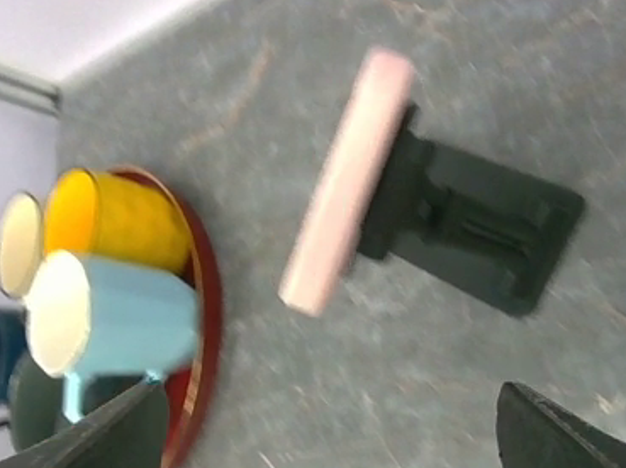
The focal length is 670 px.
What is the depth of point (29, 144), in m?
0.78
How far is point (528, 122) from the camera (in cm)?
35.4
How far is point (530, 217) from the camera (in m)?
0.32
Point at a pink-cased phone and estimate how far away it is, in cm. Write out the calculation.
Pixel: (379, 100)
Edges: (301, 310), (395, 53)
Apparent span = sqrt((395 - 301)^2 + (310 - 53)^2) = 274 px
True span ≈ 7.2 cm
Distance from the camera = focal length * true span / apparent span = 670 * 7.2 / 274 = 17.6 cm
